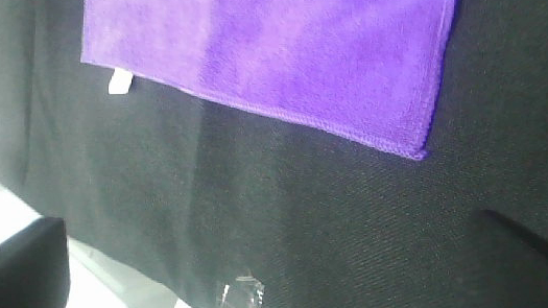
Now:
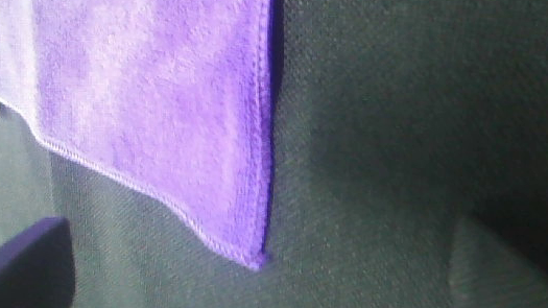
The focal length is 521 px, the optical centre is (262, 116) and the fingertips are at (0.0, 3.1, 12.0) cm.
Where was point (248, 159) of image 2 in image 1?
[424, 78]
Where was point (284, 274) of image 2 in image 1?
[442, 163]
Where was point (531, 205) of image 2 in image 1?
out of view
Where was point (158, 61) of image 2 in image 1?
[343, 18]
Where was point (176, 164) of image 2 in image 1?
[343, 96]
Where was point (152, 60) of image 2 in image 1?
[338, 18]
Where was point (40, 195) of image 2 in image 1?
[164, 153]
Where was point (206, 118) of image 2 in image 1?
[384, 55]
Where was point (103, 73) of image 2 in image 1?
[279, 34]
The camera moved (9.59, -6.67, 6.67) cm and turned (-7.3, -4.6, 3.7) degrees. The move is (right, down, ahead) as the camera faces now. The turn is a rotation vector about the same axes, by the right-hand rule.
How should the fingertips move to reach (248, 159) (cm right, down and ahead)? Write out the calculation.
Match in image 1: (424, 78)
Lens distortion: small
With the camera's turn undone = (424, 78) rotated by (7.3, 4.6, -3.7) degrees = (470, -4)
Parallax in x = 470 - 248 = 222 px
Pixels from centre = 470 - 262 = 208 px
Depth = (focal length * move right - pixels from centre * move ahead) / parallax = (521 * 9.59 - 208 * 6.67) / 222 = (4996.39 - 1387.36) / 222 = 3609.03 / 222 = 16.3 cm
Right of the camera = (x - centre x) * depth / focal length = (248 - 262) * 16.3 / 521 = -0.4 cm
Down from the camera = (y - centre y) * depth / focal length = (159 - 116) * 16.3 / 521 = 1.3 cm
Offset = (right, down, depth) - fingertips = (-0.4, 1.3, 16.3) - (0.0, 3.1, 12.0) = (-0.4, -1.8, 4.3) cm
Between the fingers? no
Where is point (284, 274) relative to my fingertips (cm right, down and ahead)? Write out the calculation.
Match in image 1: (442, 163)
Lens distortion: small
With the camera's turn undone = (442, 163) rotated by (7.3, 4.6, -3.7) degrees = (490, 83)
Parallax in x = 490 - 284 = 206 px
Pixels from centre = 490 - 262 = 228 px
Depth = (focal length * move right - pixels from centre * move ahead) / parallax = (521 * 9.59 - 228 * 6.67) / 206 = (4996.39 - 1520.76) / 206 = 3475.63 / 206 = 16.9 cm
Right of the camera = (x - centre x) * depth / focal length = (284 - 262) * 16.9 / 521 = 0.7 cm
Down from the camera = (y - centre y) * depth / focal length = (274 - 116) * 16.9 / 521 = 5.1 cm
Offset = (right, down, depth) - fingertips = (0.7, 5.1, 16.9) - (0.0, 3.1, 12.0) = (0.7, 2.0, 4.9) cm
Between the fingers? no
